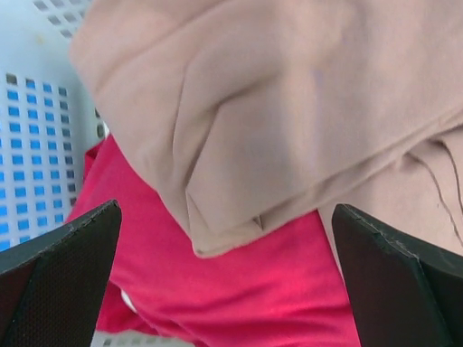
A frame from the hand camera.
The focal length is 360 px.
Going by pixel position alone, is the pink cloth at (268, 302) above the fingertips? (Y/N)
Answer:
N.
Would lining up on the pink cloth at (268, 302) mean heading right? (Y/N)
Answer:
Y
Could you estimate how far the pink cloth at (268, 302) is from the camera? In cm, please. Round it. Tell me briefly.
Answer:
20 cm.
